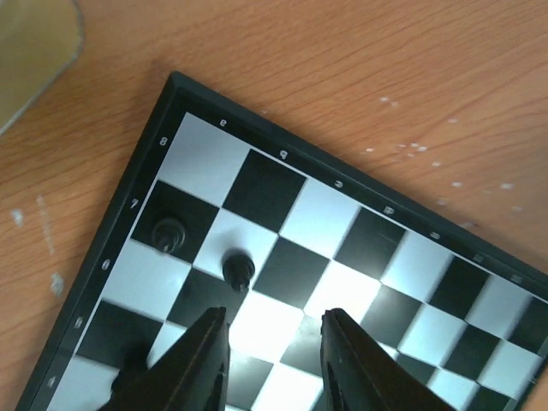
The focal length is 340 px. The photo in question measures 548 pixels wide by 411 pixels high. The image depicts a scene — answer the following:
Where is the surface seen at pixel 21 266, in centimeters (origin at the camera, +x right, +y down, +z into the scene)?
(-12.4, 3.0, 16.4)

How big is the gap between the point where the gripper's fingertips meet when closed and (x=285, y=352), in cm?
9.4

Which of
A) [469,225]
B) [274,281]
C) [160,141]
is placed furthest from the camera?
[469,225]

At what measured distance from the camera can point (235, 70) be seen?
0.544 ft

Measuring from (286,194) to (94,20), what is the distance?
11.9cm

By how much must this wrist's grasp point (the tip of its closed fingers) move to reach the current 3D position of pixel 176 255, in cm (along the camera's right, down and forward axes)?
(-4.6, -1.1, 6.5)

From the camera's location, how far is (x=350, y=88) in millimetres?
177

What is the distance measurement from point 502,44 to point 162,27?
18.4 cm

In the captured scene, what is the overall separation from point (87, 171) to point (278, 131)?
0.095 meters

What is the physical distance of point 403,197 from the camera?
17.5 cm

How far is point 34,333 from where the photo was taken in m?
0.171

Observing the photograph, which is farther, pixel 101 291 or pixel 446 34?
pixel 446 34

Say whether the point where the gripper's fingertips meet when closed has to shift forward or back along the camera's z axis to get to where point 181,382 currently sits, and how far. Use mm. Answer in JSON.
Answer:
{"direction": "back", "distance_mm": 36}

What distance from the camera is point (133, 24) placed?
0.508 ft

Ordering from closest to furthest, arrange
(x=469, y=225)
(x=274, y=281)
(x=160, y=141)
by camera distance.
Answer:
(x=160, y=141) < (x=274, y=281) < (x=469, y=225)

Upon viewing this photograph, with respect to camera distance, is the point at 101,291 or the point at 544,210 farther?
the point at 544,210

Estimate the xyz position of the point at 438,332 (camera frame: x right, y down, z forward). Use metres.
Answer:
(0.097, 0.073, 0.193)

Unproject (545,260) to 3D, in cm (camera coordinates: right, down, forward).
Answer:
(18.0, 3.6, 21.8)

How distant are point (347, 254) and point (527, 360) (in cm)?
14.5

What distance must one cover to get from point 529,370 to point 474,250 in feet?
0.313

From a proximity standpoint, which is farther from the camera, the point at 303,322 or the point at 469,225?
the point at 469,225

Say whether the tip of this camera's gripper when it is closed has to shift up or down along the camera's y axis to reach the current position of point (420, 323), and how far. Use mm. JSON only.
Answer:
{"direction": "down", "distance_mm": 32}

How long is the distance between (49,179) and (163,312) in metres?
0.085

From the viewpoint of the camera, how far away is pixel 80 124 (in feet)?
0.519

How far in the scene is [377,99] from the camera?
18.0 cm

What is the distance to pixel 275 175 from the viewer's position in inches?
6.35

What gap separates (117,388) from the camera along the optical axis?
151 mm
